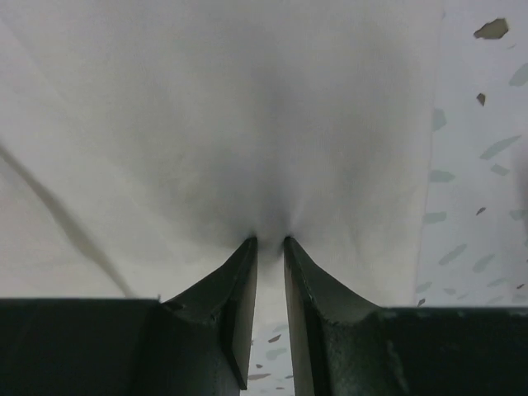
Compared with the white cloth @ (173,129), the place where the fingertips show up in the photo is lower.
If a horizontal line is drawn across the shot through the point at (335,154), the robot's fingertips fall below it.
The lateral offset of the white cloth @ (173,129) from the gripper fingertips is 30 mm to the left.
